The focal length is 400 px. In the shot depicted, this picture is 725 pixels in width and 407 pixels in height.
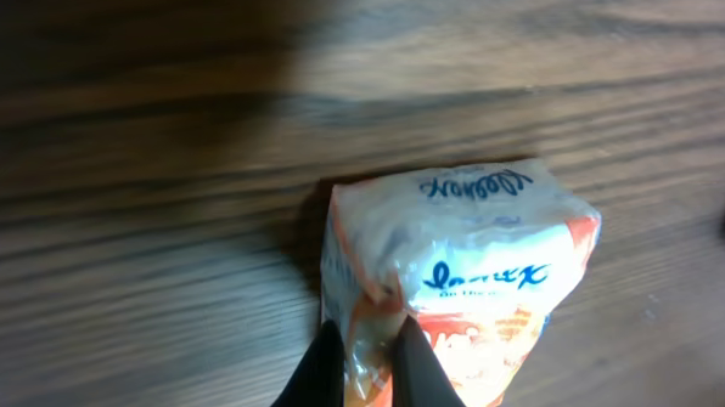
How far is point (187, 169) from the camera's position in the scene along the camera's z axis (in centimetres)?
7.1

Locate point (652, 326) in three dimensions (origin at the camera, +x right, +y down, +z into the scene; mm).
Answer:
(131, 56, 178)

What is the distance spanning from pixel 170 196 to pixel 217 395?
0.073 meters

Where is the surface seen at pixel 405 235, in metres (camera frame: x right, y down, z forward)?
(0.008, 0.006, 0.073)

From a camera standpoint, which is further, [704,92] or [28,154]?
[704,92]

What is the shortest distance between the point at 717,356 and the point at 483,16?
278 millimetres

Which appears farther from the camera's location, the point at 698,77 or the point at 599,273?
the point at 599,273

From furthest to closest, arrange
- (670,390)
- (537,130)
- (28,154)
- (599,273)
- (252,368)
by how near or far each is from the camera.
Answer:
(670,390) → (599,273) → (252,368) → (537,130) → (28,154)

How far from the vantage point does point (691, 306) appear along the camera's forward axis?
177 millimetres

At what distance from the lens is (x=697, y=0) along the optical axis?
7.9 cm

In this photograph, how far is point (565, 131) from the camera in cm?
9.1

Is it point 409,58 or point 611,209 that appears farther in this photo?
point 611,209

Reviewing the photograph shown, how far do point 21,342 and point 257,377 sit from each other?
0.057 m

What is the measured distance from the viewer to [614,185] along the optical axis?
108mm

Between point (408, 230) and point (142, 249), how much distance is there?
53 millimetres

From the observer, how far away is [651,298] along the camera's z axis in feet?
0.523

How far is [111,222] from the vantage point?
7.3 cm

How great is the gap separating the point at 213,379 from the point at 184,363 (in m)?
0.012

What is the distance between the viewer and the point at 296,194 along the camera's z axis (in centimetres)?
8.1

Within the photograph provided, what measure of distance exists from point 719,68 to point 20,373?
0.580ft

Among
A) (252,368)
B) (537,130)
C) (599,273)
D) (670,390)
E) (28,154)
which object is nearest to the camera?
(28,154)

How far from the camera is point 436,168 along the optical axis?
8.6 centimetres

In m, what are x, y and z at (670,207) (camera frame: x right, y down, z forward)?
(0.096, 0.001, 0.122)
